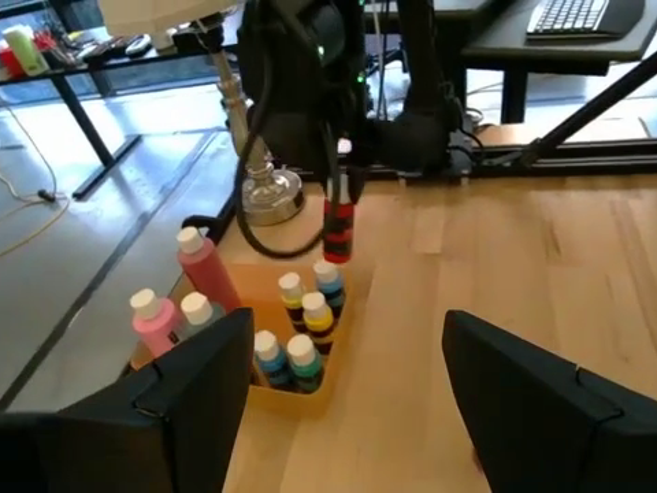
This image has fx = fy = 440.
distance pixel 186,369 and pixel 482,180
(Unit: millimetres) A rough figure will do. Reply in plain English.

A string stretched from pixel 186,369 to pixel 482,180 would measure 777 mm.

From where this photo was taken, how far away is pixel 14,37? (Unit: millimetres) A rough figure will do. Reply in plain English.

The scene depth at pixel 14,37 is 2103 mm.

How far from the camera would you say pixel 37,366 is? (Unit: millimetres) A rough figure will do. Reply in plain English.

From the lens, pixel 37,366 is about 1779 mm away.

